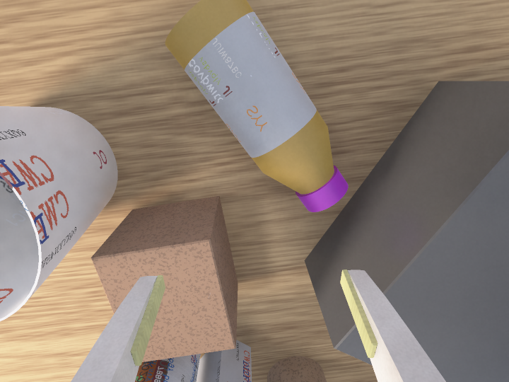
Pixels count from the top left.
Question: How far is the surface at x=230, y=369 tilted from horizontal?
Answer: Approximately 90°

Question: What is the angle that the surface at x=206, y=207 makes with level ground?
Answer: Approximately 90°

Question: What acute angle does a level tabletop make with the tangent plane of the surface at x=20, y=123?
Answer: Approximately 85°

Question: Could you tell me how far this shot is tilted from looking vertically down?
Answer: Approximately 20°

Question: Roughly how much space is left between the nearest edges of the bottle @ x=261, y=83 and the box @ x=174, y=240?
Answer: Approximately 0.04 metres

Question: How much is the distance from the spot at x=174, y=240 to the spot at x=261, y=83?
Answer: Approximately 0.09 metres

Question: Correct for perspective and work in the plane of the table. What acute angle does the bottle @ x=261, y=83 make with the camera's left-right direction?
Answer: Approximately 54°

